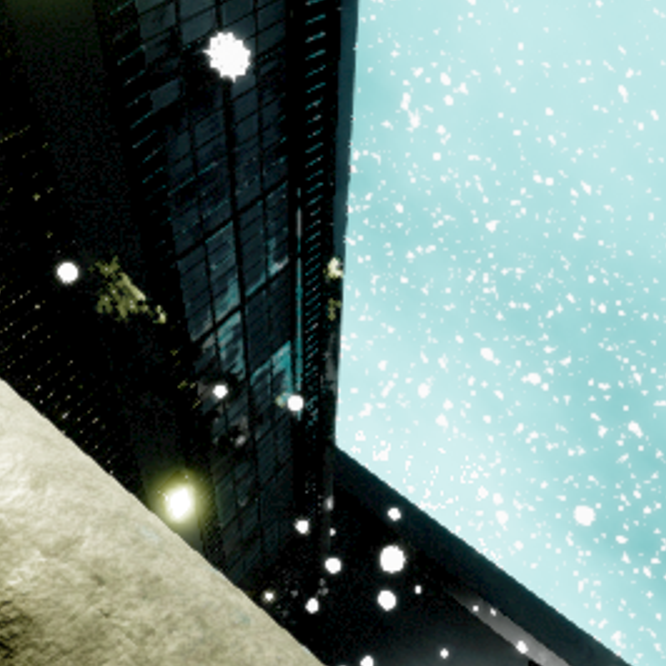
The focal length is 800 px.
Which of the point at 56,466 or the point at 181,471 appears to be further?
the point at 181,471

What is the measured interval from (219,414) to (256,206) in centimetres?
264

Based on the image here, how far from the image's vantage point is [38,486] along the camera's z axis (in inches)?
104

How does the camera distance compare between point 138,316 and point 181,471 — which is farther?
point 181,471

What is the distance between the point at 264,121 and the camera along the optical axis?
6.50 m

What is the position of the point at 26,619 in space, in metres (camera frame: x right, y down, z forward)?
(-0.79, 0.71, 2.35)

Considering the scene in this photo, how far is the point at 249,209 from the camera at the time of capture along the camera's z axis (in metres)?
7.07

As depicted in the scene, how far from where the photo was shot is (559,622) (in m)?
17.0

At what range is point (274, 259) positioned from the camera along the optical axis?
7.93m

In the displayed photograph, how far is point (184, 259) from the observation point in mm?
6739

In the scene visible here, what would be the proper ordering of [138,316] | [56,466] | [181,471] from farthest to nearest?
[181,471] → [138,316] → [56,466]

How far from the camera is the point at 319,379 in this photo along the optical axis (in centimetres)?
1019

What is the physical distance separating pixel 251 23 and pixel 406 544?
46.9 ft

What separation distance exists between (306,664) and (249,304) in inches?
225

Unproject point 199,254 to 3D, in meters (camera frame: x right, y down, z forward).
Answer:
(-1.11, -0.71, 6.87)

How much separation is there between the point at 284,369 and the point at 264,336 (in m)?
0.97

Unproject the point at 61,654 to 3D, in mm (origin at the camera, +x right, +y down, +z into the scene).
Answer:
(-677, 787, 2299)

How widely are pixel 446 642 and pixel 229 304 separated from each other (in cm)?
1248

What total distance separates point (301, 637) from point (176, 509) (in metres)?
10.4

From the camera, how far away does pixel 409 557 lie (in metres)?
18.5

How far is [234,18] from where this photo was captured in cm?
550

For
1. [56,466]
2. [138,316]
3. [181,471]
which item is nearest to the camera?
[56,466]
